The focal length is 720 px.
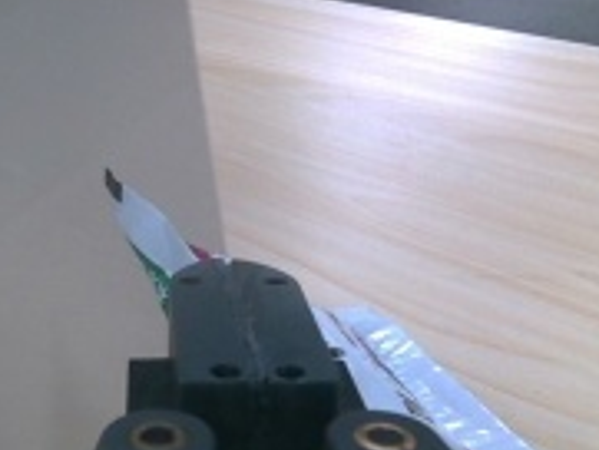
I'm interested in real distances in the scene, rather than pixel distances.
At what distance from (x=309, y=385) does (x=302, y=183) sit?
29.1 centimetres

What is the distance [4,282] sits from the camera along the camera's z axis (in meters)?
0.16

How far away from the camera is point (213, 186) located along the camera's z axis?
227mm

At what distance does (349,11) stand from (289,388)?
0.45m

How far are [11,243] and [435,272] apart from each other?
200 millimetres

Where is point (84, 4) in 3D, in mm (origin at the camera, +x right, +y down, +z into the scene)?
(-48, -50, 159)

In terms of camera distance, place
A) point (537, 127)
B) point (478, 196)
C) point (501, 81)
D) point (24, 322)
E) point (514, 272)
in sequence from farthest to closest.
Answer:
point (501, 81) > point (537, 127) > point (478, 196) > point (514, 272) > point (24, 322)

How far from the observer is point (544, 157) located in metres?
0.37

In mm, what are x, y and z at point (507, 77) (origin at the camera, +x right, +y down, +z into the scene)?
(111, -80, 428)

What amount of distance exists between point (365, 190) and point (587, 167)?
0.10m

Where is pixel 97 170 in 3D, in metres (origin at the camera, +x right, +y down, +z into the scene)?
(-0.051, -0.014, 0.178)

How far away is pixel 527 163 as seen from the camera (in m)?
0.37

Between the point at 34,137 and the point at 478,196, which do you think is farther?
the point at 478,196

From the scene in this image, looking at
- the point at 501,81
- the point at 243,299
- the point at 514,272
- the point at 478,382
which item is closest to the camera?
the point at 243,299

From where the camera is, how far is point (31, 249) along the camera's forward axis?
16.7cm

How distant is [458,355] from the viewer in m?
0.28

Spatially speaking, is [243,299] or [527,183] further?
[527,183]

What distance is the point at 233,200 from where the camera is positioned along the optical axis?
36.3cm

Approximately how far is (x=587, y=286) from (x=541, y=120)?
116mm

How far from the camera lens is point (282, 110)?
42.0cm

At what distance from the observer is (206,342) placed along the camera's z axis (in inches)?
3.49

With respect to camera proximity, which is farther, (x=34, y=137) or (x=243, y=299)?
(x=34, y=137)

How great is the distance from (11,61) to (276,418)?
4.09 inches
